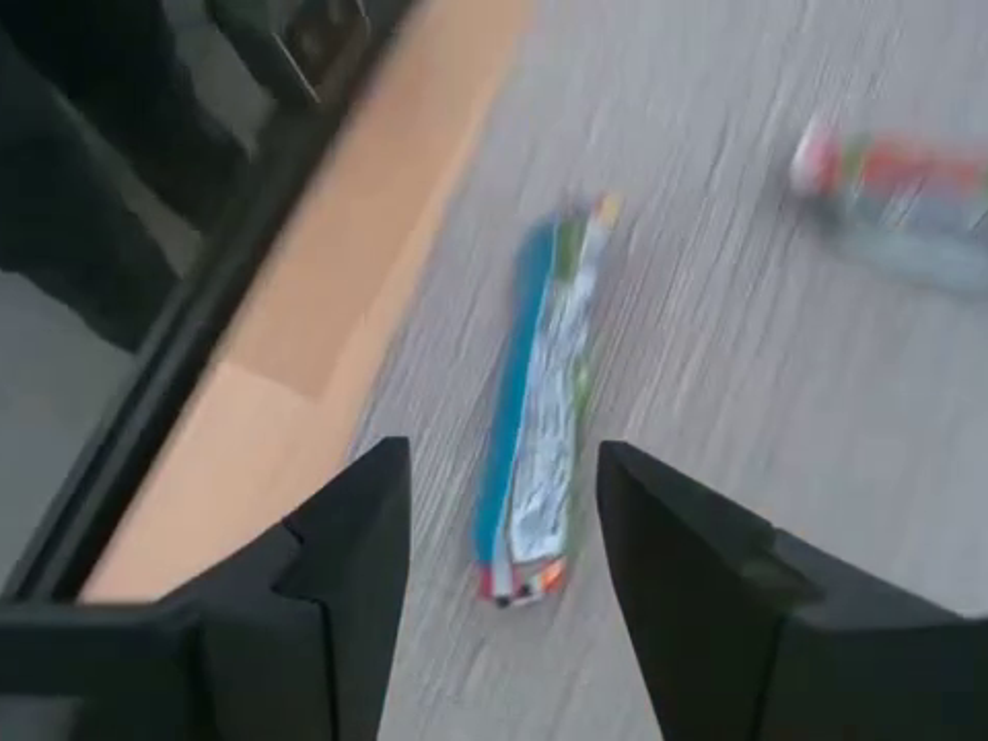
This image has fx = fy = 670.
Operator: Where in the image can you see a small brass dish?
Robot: There isn't a small brass dish in this view.
